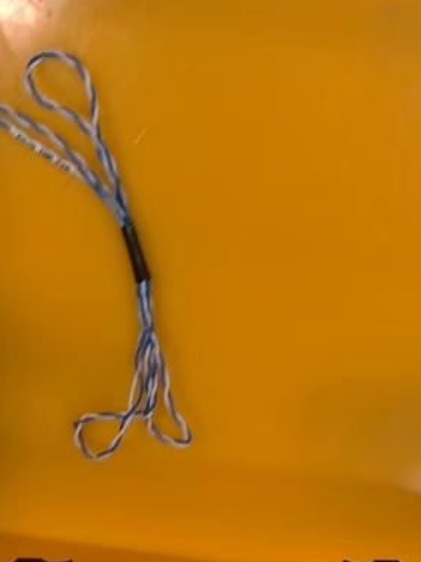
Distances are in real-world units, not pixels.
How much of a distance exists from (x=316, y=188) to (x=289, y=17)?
0.050m

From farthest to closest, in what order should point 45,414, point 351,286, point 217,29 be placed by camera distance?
point 45,414, point 351,286, point 217,29

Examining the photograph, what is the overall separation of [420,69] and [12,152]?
127 mm

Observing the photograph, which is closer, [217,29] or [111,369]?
[217,29]

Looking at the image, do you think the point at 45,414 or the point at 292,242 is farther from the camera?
the point at 45,414

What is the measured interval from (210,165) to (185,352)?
2.55 inches

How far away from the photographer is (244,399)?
0.209m

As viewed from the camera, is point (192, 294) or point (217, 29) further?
point (192, 294)

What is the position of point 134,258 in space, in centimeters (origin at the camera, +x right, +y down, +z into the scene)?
(-2.5, -0.7, 19.2)

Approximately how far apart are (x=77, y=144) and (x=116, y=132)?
1.3 cm

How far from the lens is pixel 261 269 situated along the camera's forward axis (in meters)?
0.194

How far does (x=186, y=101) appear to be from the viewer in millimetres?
179

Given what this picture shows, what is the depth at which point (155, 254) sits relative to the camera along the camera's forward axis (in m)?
0.195

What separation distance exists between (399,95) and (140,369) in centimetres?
12.2

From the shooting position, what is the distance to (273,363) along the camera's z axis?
0.204 metres

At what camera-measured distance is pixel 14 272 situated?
20.1cm

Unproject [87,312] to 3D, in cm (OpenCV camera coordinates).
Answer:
(-4.2, 1.1, 20.3)

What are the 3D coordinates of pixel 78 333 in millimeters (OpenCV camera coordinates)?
(-46, 18, 206)

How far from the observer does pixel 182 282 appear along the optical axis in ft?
0.647

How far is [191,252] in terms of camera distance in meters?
0.194

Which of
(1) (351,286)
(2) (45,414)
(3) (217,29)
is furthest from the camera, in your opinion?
(2) (45,414)

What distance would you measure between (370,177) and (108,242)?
0.086m

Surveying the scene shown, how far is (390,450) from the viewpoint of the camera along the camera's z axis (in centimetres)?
21.2
